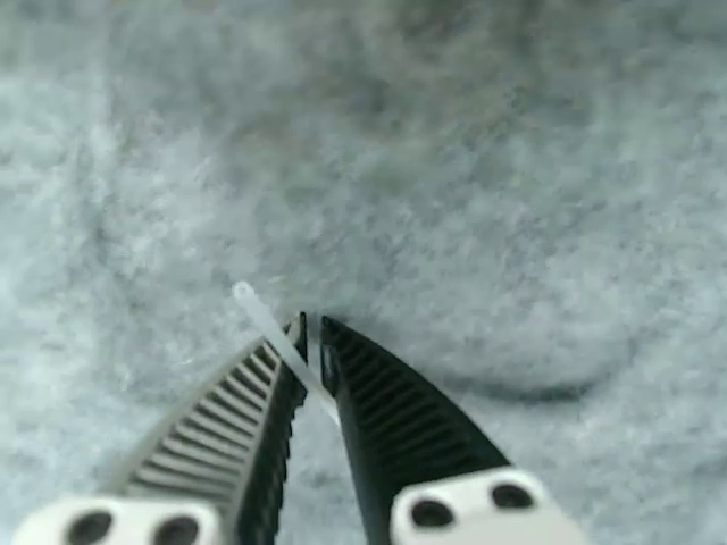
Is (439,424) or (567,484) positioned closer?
(439,424)

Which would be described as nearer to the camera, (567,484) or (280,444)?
(280,444)

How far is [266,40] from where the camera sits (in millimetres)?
109

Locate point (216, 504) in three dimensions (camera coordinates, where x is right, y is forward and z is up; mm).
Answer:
(-21, 79, -35)

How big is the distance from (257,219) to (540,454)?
10.6cm

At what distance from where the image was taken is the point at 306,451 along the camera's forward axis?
0.154 m

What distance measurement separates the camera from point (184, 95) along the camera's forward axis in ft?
0.379

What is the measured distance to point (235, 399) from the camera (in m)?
0.100

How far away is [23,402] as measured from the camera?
0.161 metres

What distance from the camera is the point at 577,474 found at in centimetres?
15.4

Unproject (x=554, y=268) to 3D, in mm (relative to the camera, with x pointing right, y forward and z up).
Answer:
(49, 126, 1)

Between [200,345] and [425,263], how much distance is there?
6.8 centimetres

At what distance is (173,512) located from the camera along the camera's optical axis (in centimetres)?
7.1

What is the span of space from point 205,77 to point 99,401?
0.104 m

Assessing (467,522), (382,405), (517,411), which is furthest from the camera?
(517,411)

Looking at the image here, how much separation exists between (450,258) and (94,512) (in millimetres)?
90

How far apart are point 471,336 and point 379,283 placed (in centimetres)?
2.9

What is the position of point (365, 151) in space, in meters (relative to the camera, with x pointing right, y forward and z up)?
(0.002, 0.117, 0.027)

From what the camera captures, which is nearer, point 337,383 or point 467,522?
point 467,522

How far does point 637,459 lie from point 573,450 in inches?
0.72

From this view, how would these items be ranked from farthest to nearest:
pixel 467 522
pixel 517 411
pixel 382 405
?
pixel 517 411, pixel 382 405, pixel 467 522

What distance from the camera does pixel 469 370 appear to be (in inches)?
5.62

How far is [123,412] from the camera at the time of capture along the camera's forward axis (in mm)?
160
